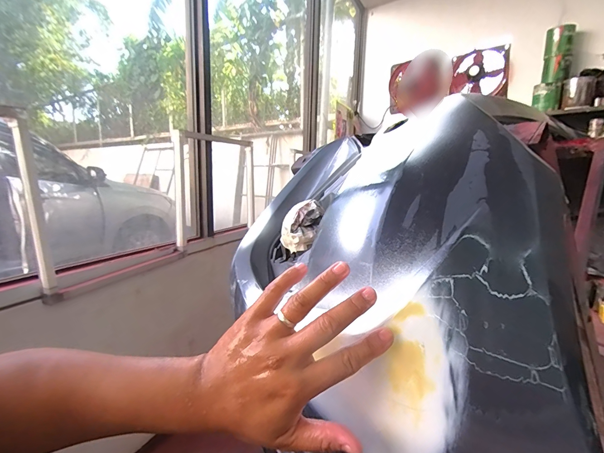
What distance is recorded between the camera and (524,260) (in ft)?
0.959

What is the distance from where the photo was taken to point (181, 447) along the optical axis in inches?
45.96

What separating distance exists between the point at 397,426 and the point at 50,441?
0.312 m

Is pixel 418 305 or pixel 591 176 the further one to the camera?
pixel 591 176

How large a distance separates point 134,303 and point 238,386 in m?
1.192

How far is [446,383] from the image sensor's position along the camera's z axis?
265 millimetres

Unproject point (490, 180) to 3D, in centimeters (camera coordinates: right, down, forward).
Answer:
(20.9, -5.1, 35.3)

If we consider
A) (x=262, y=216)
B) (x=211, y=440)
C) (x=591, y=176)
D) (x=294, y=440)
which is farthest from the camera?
(x=211, y=440)

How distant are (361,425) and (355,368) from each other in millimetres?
78

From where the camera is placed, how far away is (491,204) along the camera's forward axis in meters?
0.331

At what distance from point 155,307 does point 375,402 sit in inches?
53.24

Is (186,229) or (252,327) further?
(186,229)

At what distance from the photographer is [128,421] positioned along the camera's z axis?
27.0 centimetres

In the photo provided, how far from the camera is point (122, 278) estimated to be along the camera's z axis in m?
1.061

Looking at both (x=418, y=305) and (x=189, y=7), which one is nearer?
(x=418, y=305)

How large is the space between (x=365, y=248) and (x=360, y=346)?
112 millimetres

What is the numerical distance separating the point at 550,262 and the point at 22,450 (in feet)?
1.674

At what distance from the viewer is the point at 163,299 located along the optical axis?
4.671ft

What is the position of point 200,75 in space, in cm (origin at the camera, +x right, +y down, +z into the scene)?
(-43.2, -64.4, 136.1)

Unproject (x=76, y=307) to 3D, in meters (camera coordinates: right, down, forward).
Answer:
(-0.691, 0.248, 0.976)

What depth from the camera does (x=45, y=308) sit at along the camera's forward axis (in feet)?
2.916

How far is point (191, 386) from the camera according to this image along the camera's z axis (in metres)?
0.272

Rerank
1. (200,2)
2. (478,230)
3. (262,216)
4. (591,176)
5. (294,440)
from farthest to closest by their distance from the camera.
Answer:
(200,2) > (591,176) > (262,216) > (478,230) > (294,440)
